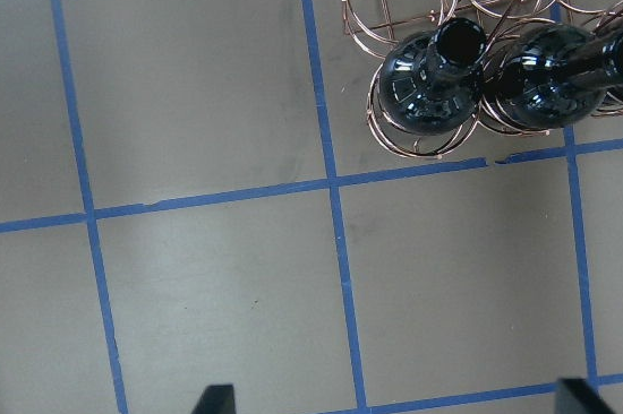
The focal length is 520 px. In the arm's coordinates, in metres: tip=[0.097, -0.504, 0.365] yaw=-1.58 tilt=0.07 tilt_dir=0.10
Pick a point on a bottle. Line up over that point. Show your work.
Bottle: at (555, 76)
Spot straight below the gripper: (369, 250)
Gap right in the image ≈ 0.117 m
Gap up in the image ≈ 0.131 m
Image right, in the arm's axes = (cos(yaw), sin(yaw)) = (cos(-1.58), sin(-1.58)) = (-0.009, -1.000)
Image up, in the arm's axes = (-sin(yaw), cos(yaw)) = (1.000, -0.009)
Move = gap right × image right + gap up × image up = 0.117 × (-0.009, -1.000) + 0.131 × (1.000, -0.009) = (0.130, -0.118) m
Goal = tip + move = (0.097, -0.504) + (0.130, -0.118) = (0.227, -0.622) m
Length of the move = √(0.130² + (-0.118)²) = 0.176 m
Lined up before moving (within 0.02 m)? 0.176 ≥ 0.02, so no
